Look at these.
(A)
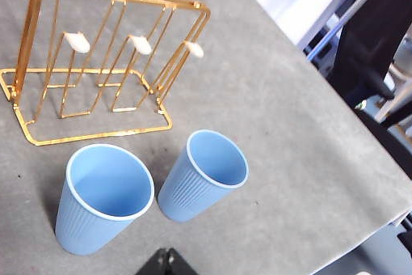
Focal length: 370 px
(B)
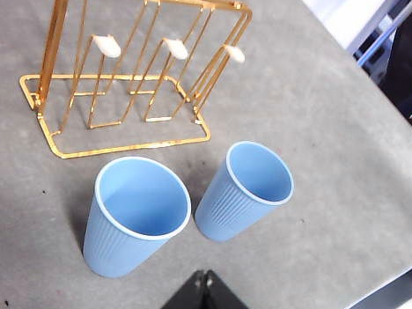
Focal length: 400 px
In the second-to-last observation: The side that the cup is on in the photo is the left.
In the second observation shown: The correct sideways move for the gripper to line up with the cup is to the left.
